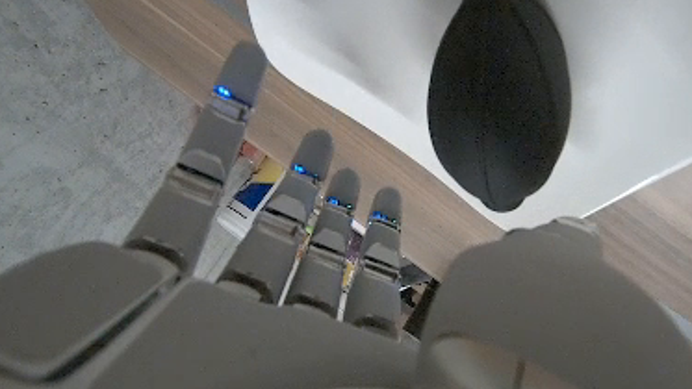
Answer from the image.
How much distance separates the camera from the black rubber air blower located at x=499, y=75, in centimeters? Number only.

12.6

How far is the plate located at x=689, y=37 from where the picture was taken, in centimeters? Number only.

11.0

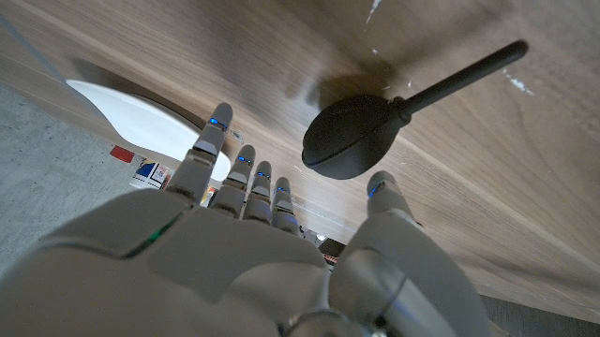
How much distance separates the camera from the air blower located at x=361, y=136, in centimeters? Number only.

12.7

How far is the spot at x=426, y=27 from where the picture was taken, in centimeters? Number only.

10.1

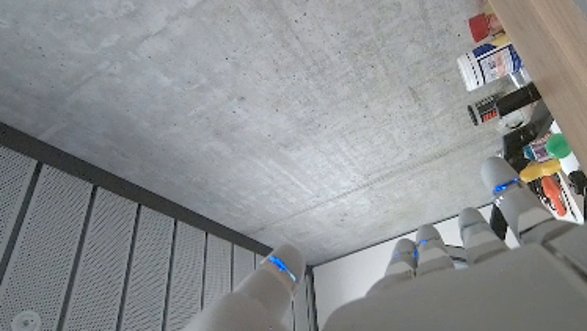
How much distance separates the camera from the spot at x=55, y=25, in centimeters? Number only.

113.6

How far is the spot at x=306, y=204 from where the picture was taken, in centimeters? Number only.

202.9

